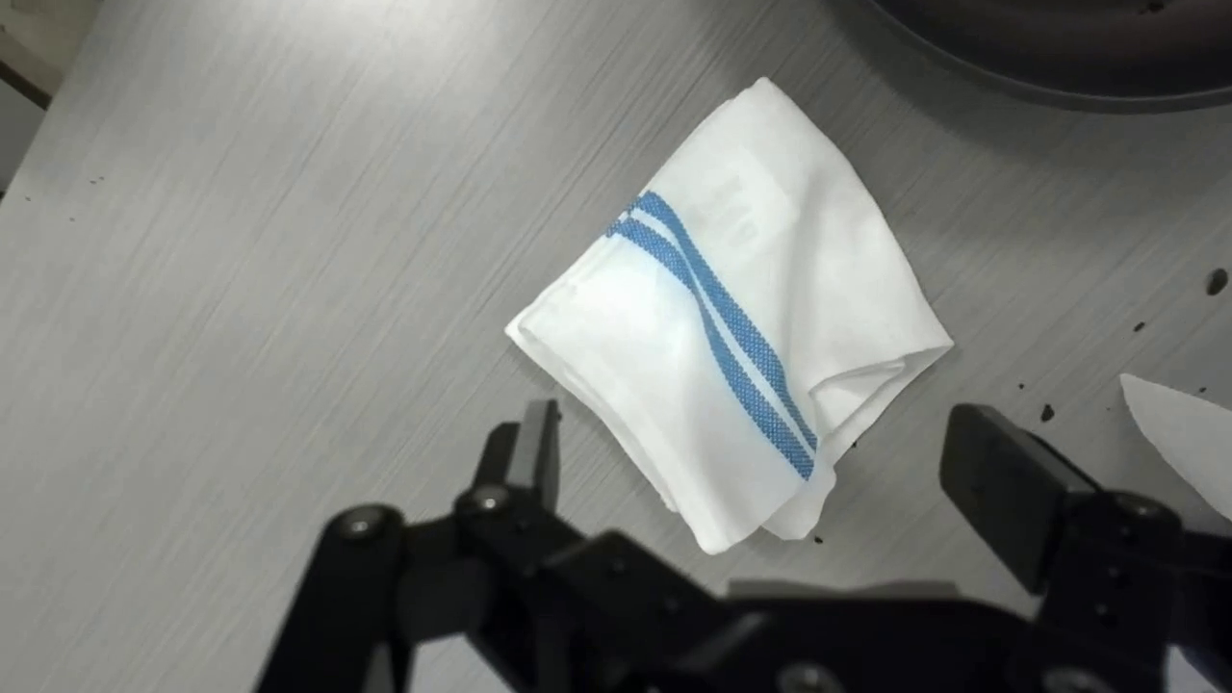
need width of the towel @ <733, 325>
Report lengths in inches.
Answer:
6.5 inches
Give the depth of the towel @ <733, 325> relative to the camera. Report lengths in inches.
Answer:
12.5 inches
